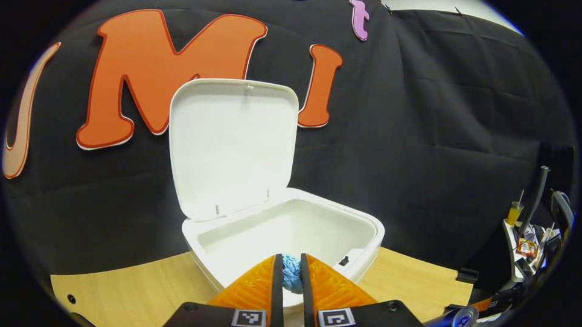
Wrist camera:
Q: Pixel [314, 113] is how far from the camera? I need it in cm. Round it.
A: 57 cm
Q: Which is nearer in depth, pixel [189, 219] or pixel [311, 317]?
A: pixel [311, 317]
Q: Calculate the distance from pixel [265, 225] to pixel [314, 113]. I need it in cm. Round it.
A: 42 cm
